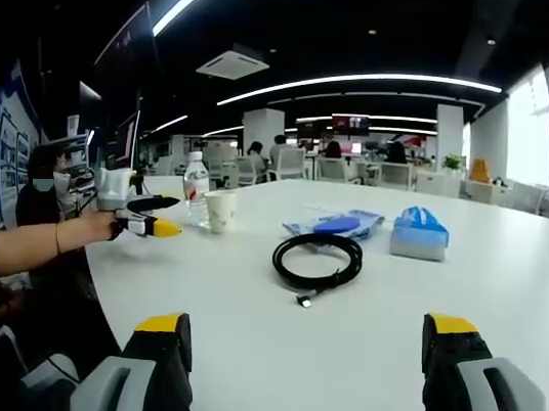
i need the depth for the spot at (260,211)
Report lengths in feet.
Its depth is about 2 feet.
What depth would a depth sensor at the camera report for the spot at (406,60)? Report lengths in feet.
About 8 feet from the camera.
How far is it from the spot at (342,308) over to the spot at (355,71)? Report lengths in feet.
I'd say 14 feet.
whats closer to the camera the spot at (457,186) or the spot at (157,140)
It's the spot at (457,186).
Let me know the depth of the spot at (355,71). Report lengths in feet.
Roughly 11 feet.
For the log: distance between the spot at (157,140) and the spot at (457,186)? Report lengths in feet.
Somewhere around 21 feet.
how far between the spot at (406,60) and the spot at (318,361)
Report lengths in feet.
Close to 14 feet.
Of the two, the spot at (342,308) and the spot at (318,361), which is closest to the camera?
I'd say the spot at (318,361).
